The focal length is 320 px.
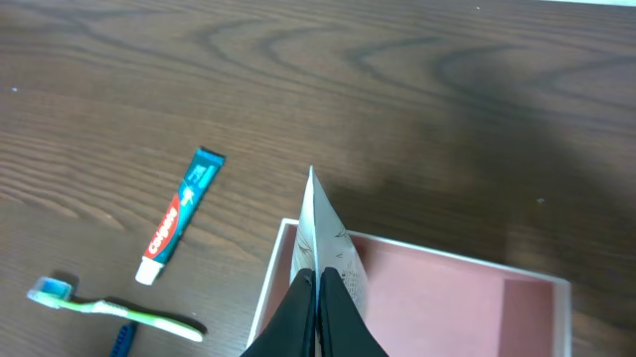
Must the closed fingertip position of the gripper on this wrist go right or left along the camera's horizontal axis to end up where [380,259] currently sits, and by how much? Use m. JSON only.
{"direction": "right", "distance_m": 0.062}

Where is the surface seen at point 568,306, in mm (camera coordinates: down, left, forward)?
(82, -159, 200)

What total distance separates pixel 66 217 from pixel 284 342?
0.409 meters

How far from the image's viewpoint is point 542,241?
0.957 feet

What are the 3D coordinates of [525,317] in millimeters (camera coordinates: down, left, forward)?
(108, -161, 244)

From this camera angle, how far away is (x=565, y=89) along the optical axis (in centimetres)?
32.8

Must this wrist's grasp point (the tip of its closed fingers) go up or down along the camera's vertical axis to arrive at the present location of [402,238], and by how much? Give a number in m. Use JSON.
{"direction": "down", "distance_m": 0.024}

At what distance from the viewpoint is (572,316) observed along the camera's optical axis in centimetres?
27.2

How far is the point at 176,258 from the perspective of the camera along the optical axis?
0.332 metres

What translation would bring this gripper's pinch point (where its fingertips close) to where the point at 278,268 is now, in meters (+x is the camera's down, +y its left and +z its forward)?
(0.031, 0.026, 0.137)

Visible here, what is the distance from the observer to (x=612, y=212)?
0.291 metres

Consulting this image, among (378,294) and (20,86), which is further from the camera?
(20,86)

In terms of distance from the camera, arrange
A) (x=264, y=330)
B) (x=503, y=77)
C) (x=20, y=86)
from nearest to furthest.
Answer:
1. (x=264, y=330)
2. (x=503, y=77)
3. (x=20, y=86)

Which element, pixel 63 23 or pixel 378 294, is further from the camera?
pixel 63 23

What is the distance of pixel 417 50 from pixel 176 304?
1.226 feet

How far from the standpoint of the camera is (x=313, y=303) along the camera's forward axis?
0.076 meters

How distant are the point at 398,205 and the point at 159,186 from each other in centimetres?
25.9

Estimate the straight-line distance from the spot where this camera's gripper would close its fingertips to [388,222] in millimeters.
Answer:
231

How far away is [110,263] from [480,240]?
1.229ft

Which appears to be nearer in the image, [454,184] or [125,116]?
[454,184]

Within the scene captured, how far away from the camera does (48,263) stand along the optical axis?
0.349 meters

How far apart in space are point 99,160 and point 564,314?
0.459 meters

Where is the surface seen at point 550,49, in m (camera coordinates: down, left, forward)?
(-0.137, -0.252, 0.342)

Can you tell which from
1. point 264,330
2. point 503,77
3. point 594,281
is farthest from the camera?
point 503,77

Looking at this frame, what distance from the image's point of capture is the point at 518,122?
1.066 ft

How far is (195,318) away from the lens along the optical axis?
1.025 ft

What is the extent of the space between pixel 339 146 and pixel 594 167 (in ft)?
0.802
